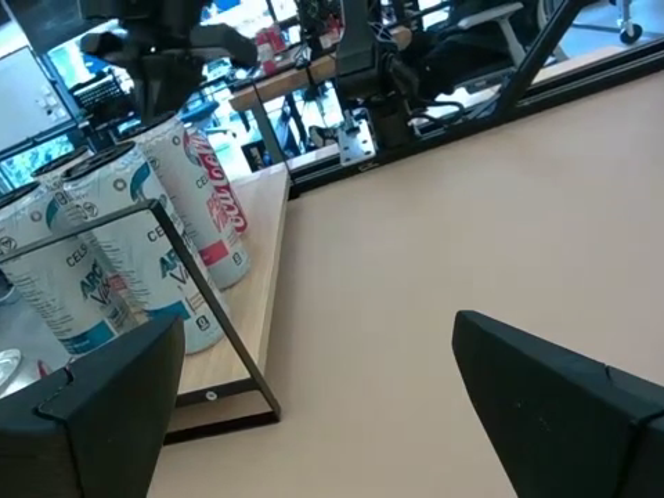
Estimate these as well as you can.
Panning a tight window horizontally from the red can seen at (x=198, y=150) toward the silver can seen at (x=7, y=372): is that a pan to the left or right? Left
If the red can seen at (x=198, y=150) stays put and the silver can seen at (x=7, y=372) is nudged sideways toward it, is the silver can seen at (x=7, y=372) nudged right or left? Right
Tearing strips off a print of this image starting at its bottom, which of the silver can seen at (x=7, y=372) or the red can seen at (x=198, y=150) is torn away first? The silver can
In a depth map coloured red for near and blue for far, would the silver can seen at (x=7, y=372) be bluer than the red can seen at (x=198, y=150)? No
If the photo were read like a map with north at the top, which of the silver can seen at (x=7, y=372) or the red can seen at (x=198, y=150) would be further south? The silver can
